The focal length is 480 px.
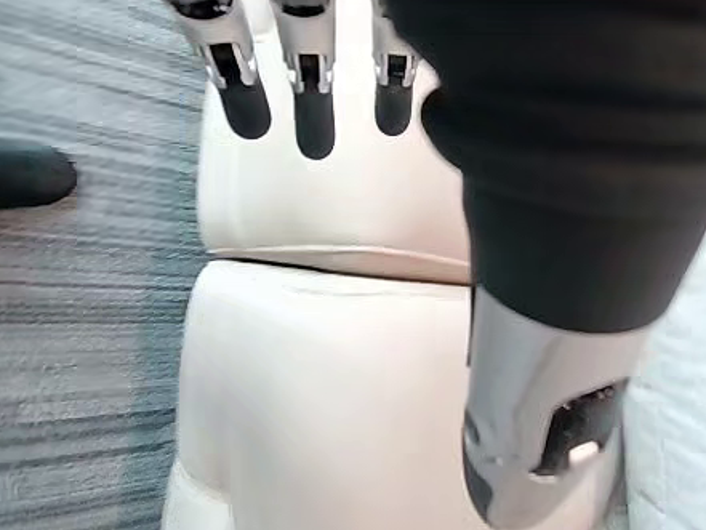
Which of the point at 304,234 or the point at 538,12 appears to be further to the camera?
the point at 304,234

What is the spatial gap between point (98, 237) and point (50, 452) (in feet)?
0.761

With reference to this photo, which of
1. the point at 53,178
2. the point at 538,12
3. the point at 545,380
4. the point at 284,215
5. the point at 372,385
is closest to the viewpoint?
the point at 538,12

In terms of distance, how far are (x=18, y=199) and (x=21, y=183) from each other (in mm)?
18

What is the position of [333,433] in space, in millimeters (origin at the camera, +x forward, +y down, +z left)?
(315, 106, 11)

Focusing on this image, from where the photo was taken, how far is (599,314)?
64mm

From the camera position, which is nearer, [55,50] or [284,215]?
[284,215]

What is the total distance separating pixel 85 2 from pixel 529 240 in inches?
26.25

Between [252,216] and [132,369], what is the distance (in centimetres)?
29.2

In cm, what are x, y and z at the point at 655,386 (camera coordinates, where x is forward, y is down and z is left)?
(36.8, 9.6, -24.0)

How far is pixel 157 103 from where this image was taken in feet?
1.959

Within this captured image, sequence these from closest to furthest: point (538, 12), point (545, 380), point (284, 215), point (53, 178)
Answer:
point (538, 12) < point (545, 380) < point (284, 215) < point (53, 178)

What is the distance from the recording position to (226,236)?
0.436 metres

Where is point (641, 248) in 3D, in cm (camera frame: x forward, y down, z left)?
(5.8, -0.2, -3.7)

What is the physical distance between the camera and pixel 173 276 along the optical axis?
2.012 feet

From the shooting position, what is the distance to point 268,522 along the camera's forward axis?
0.344 meters

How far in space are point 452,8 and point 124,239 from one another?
1.971ft

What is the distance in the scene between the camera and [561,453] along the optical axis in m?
0.083

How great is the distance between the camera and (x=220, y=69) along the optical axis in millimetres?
155

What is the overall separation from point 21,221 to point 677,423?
0.645 metres

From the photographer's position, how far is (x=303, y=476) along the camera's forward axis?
0.324 meters

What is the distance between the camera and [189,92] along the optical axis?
0.613 metres

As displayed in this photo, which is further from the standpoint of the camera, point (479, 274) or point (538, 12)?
point (479, 274)
